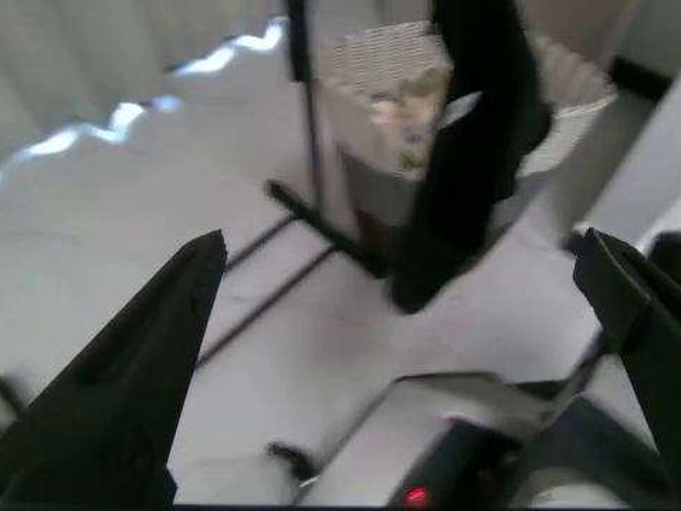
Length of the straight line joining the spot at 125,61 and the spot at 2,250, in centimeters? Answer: 60.2
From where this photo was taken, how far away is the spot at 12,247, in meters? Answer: 1.149
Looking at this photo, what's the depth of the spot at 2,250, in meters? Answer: 1.143
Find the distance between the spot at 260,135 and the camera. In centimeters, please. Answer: 139.8
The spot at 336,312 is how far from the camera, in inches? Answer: 41.6
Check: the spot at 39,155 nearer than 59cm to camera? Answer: nope
